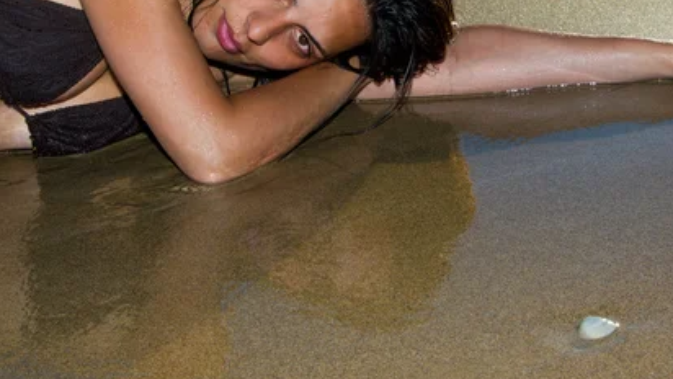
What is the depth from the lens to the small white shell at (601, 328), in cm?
203.9
